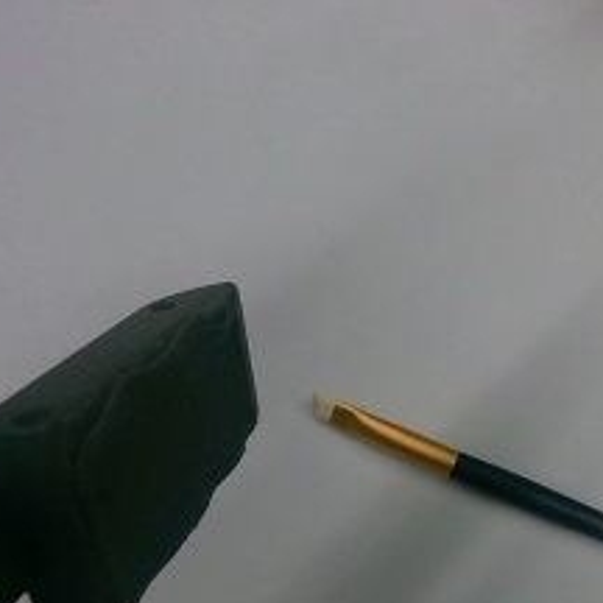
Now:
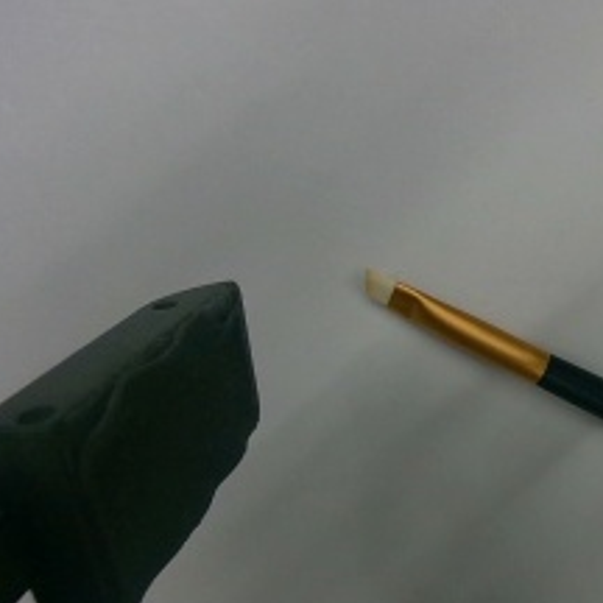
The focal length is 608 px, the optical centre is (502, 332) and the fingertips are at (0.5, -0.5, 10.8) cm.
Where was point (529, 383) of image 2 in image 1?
[444, 476]
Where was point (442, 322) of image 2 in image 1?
[372, 430]
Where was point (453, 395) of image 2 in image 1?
[383, 493]
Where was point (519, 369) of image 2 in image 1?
[435, 463]
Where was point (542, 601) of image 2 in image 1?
out of view
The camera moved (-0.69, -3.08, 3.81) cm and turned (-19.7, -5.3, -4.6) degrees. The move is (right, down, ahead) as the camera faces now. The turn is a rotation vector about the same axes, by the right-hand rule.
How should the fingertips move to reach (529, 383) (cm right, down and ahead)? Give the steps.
In image 1: (444, 476)
Lens distortion: small
With the camera's turn undone = (444, 476) rotated by (19.7, 5.3, 4.6) degrees = (499, 261)
Disparity in y = 261 - 383 = -122 px
Pixels from centre = 261 - 332 = -71 px
Depth = (focal length * move down - pixels from centre * move ahead) / disparity = (608 * (-3.08) - (-71) * 3.81) / (-122) = (-1872.64 - (-270.51)) / (-122) = -1602.13 / (-122) = 13.1 cm
Right of the camera = (x - centre x) * depth / focal length = (529 - 502) * 13.1 / 608 = 0.6 cm
Down from the camera = (y - centre y) * depth / focal length = (383 - 332) * 13.1 / 608 = 1.1 cm
Offset = (right, down, depth) - fingertips = (0.6, 1.1, 13.1) - (0.5, -0.5, 10.8) = (0.1, 1.6, 2.3) cm
Between the fingers? no
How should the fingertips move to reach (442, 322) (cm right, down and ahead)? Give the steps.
In image 1: (372, 430)
Lens distortion: small
With the camera's turn undone = (372, 430) rotated by (19.7, 5.3, 4.6) degrees = (431, 211)
Disparity in y = 211 - 322 = -111 px
Pixels from centre = 211 - 332 = -121 px
Depth = (focal length * move down - pixels from centre * move ahead) / disparity = (608 * (-3.08) - (-121) * 3.81) / (-111) = (-1872.64 - (-461.01)) / (-111) = -1411.63 / (-111) = 12.7 cm
Right of the camera = (x - centre x) * depth / focal length = (442 - 502) * 12.7 / 608 = -1.3 cm
Down from the camera = (y - centre y) * depth / focal length = (322 - 332) * 12.7 / 608 = -0.2 cm
Offset = (right, down, depth) - fingertips = (-1.3, -0.2, 12.7) - (0.5, -0.5, 10.8) = (-1.8, 0.3, 1.9) cm
Between the fingers? no
